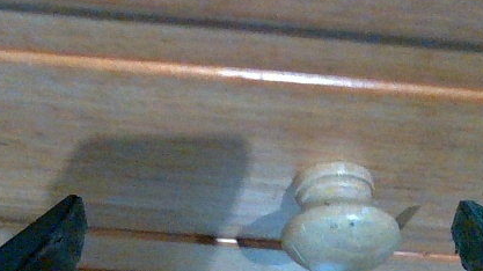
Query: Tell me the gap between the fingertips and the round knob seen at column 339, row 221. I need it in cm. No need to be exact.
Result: About 2 cm.
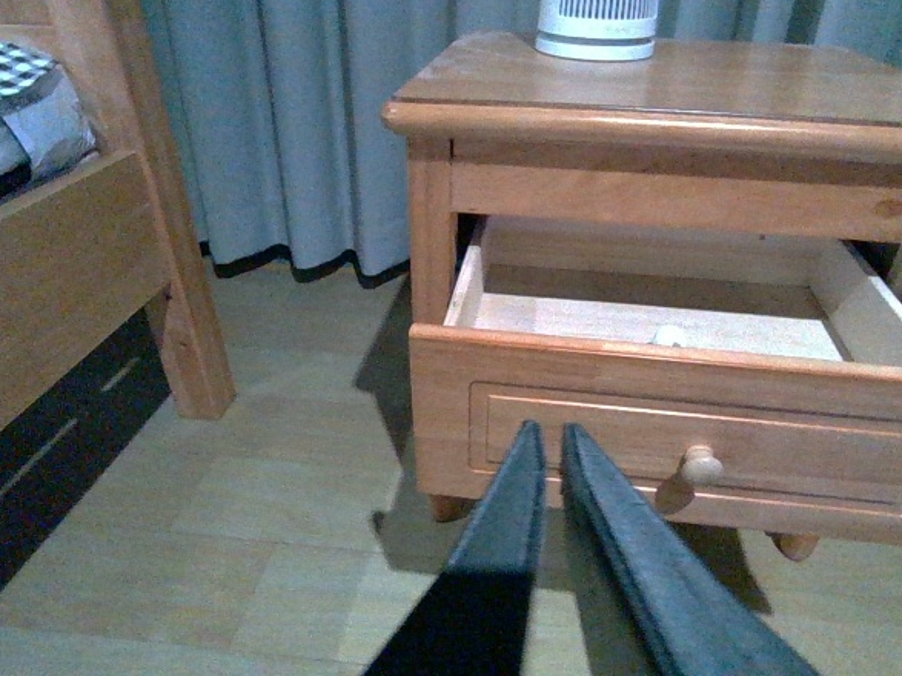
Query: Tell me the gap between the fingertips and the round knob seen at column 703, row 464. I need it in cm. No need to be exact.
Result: About 31 cm.
